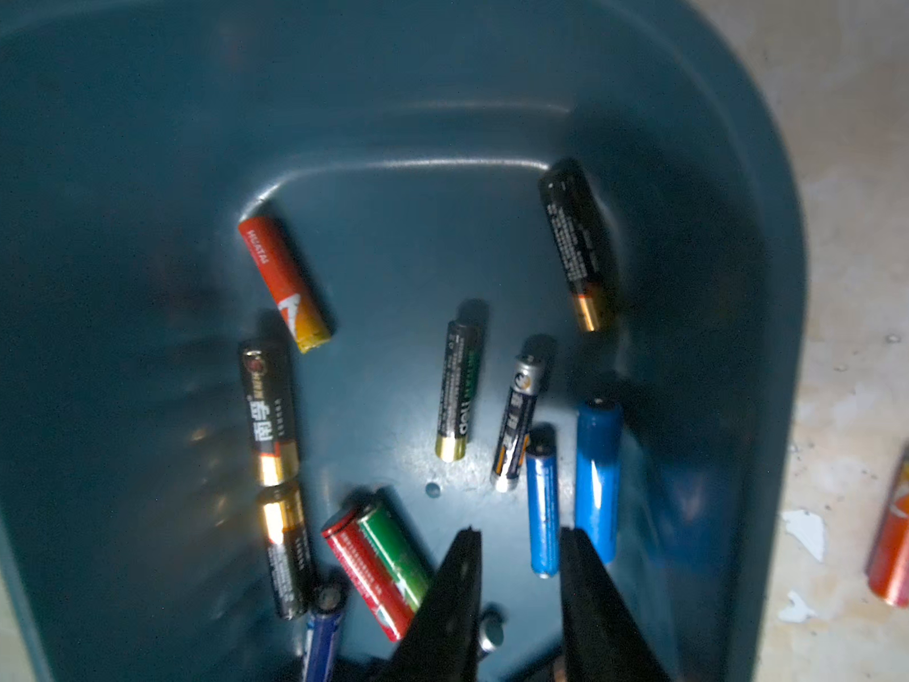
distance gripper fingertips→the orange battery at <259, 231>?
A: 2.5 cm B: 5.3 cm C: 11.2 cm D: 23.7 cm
C: 11.2 cm
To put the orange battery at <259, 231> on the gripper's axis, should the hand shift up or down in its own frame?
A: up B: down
A: up
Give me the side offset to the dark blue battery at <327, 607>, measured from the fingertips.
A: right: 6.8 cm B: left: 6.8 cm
B: left: 6.8 cm
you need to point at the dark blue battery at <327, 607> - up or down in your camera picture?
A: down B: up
A: down
